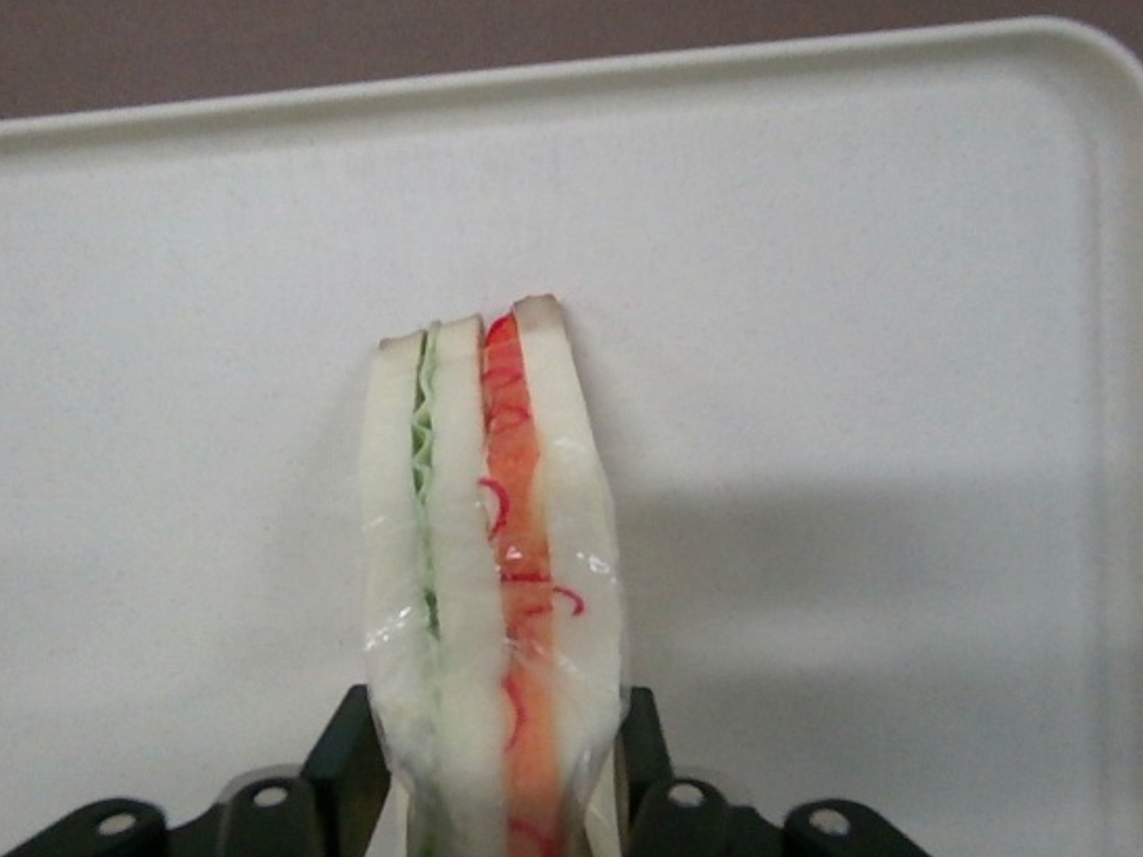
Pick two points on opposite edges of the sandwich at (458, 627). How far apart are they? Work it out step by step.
Actual size ≈ 4.6 cm
Endpoints: (365, 630), (626, 623)
Size in the image = √((626 − 365)² + (630 − 623)²) = 261 px
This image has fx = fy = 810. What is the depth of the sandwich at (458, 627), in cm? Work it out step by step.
Distance = focal length × actual size / size in the image = 810 × 4.6 / 261 = 14.3 cm
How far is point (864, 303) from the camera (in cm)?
20.4
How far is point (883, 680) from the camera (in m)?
0.213
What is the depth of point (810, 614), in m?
0.212
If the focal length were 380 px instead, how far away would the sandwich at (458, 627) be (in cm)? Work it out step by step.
Distance = focal length × actual size / size in the image = 380 × 4.6 / 261 = 6.7 cm
